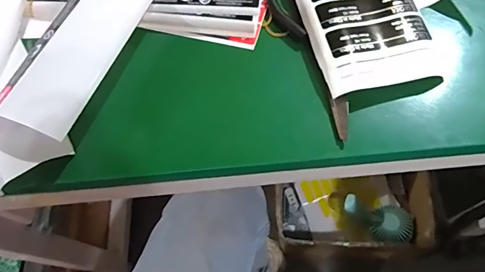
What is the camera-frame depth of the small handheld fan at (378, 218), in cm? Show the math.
Edges: (343, 210), (414, 229)
Actual size across the line of sight ≈ 17.7 cm
Apparent size = √((414 - 343)² + (229 - 210)²) = 73 px
Focal length ≈ 410 px
Depth = focal length · actual size / apparent size = 410 · 17.7 / 73 = 99.4 cm
